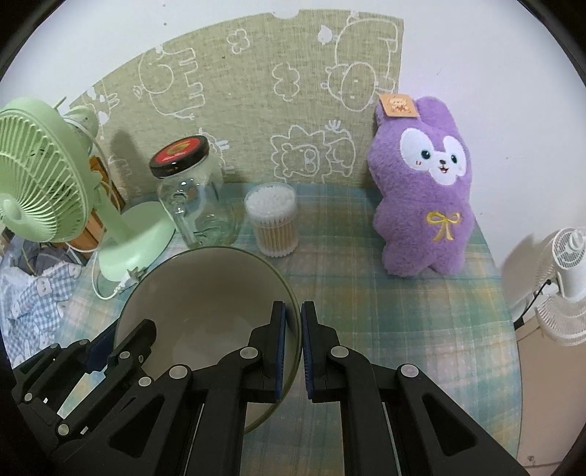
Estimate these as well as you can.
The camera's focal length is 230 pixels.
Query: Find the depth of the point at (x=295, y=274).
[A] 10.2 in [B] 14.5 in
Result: [A]
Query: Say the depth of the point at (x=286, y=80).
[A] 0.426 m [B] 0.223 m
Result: [B]
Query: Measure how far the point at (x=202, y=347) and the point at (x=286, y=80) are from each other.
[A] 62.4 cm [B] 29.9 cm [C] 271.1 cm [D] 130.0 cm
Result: [B]
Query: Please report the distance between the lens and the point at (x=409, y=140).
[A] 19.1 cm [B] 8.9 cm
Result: [A]
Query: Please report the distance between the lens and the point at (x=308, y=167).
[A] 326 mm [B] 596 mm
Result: [A]
